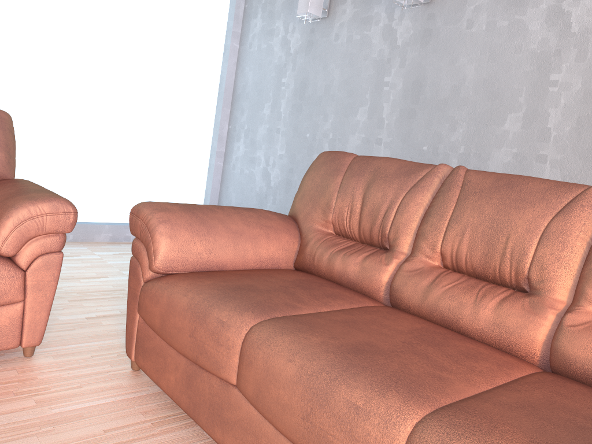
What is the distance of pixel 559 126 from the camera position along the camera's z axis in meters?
2.47

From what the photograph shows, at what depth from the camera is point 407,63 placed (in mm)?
3156

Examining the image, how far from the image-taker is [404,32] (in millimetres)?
3179

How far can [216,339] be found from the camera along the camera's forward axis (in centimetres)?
148

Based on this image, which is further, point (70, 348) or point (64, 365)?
point (70, 348)

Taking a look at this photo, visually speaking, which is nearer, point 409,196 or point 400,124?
point 409,196

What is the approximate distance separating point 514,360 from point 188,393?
38.4 inches

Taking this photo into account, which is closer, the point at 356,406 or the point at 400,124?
the point at 356,406

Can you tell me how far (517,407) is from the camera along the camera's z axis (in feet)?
3.59

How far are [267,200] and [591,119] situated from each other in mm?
2421

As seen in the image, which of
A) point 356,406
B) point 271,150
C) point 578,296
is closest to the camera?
point 356,406

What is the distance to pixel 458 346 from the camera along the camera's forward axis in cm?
143

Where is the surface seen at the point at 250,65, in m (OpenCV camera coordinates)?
(-0.39, -1.34, 4.39)

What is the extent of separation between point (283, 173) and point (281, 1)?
1385 mm

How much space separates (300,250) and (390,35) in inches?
70.8

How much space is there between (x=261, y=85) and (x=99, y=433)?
10.7 feet

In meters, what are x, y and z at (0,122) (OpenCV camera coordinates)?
(-1.37, -0.46, 2.37)

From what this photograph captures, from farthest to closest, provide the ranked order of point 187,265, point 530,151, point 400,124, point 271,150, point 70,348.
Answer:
point 271,150 > point 400,124 > point 530,151 > point 70,348 > point 187,265

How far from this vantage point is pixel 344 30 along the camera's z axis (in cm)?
357

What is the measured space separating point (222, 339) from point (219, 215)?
2.28 ft

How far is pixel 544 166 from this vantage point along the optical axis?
8.27ft

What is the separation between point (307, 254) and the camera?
210 centimetres

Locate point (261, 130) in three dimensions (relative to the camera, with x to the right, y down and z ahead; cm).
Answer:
(-29, -76, 425)
